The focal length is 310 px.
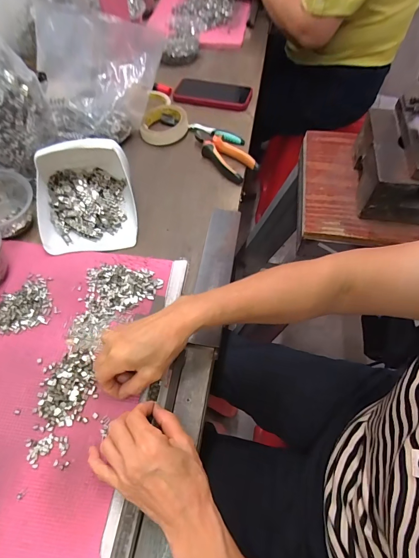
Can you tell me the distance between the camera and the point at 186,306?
0.346 meters

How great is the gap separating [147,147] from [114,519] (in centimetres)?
62.5

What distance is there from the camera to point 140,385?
0.336 m

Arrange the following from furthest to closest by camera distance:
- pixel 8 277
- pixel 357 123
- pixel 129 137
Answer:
pixel 357 123
pixel 129 137
pixel 8 277

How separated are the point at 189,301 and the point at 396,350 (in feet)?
2.088

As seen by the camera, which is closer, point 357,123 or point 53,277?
point 53,277

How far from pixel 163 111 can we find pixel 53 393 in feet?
1.937

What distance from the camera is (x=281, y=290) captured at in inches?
14.65

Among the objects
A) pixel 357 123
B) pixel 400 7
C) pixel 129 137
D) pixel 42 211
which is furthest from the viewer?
pixel 357 123

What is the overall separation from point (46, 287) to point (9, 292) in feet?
0.174

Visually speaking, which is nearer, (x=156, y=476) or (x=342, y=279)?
(x=156, y=476)

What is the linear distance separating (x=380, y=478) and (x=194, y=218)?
431 millimetres

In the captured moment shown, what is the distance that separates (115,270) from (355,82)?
104.1 cm

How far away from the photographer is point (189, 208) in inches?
21.91

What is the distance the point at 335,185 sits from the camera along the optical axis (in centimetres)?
65.2

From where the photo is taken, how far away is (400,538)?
24.9 centimetres

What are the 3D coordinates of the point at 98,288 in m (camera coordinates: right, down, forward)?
(-0.162, 0.017, 0.446)

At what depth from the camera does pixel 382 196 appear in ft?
1.830

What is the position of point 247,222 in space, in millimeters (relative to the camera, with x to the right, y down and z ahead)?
(168, -248, 1521)

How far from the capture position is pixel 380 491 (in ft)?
1.018

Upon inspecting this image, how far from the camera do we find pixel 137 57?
0.606m

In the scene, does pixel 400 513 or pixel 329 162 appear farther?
pixel 329 162

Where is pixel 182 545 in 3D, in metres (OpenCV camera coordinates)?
(-0.024, 0.231, 0.246)
